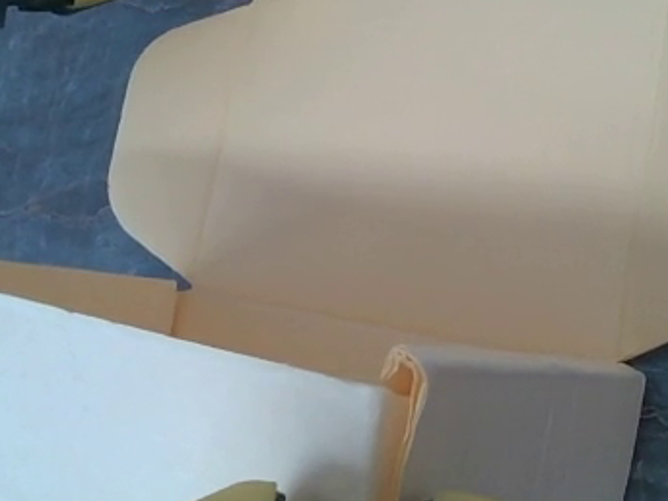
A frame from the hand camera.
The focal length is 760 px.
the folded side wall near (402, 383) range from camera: 9.5 cm
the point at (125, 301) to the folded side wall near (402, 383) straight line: 16.7 cm
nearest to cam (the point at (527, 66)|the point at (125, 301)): the point at (527, 66)
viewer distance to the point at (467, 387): 10.2 cm
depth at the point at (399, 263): 21.1 cm
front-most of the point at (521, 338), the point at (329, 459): the point at (329, 459)
